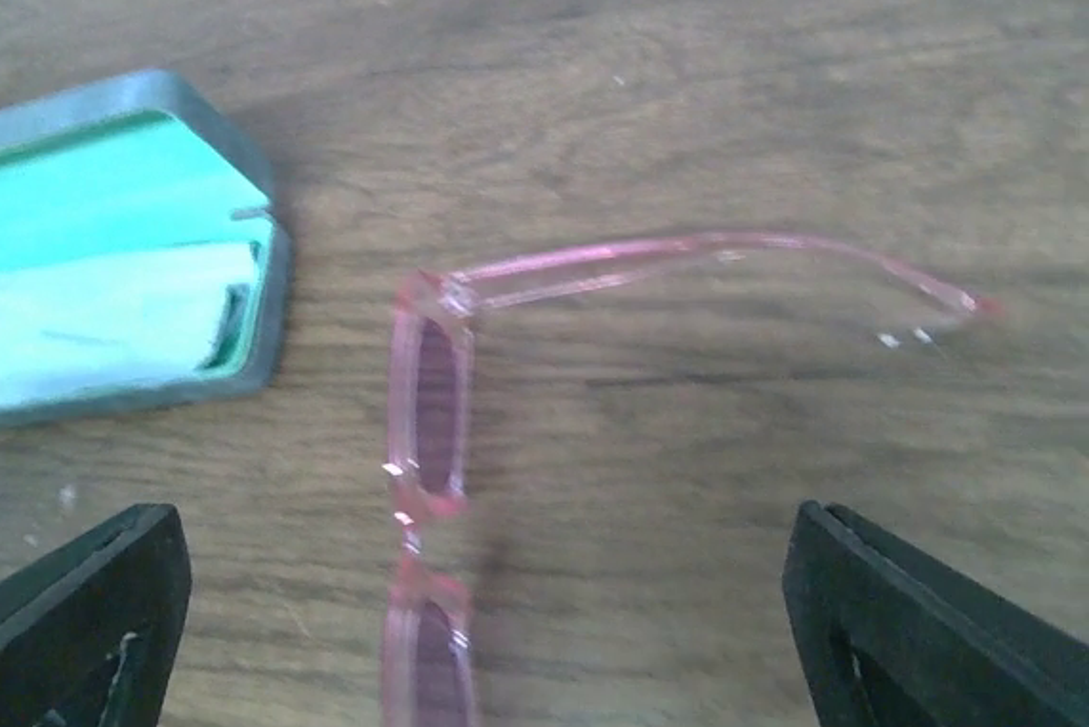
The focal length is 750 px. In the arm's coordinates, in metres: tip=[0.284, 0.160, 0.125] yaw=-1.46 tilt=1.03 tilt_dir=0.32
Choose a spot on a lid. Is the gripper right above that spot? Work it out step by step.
Lid: pixel (124, 163)
Spot straight below the gripper: (631, 642)
Offset right in the picture ≈ -0.160 m
Offset up in the picture ≈ 0.158 m
Picture right, in the arm's axes = (cos(yaw), sin(yaw)) = (cos(-1.46), sin(-1.46)) = (0.111, -0.994)
Picture up, in the arm's axes = (-sin(yaw), cos(yaw)) = (0.994, 0.111)
Move = offset right × picture right + offset up × picture up = -0.160 × (0.111, -0.994) + 0.158 × (0.994, 0.111) = (0.139, 0.177) m
Target = tip + move = (0.284, 0.160) + (0.139, 0.177) = (0.423, 0.337) m
Distance to move = √(0.139² + 0.177²) = 0.225 m
Lined up (within 0.02 m)? 0.225 ≥ 0.02, so no
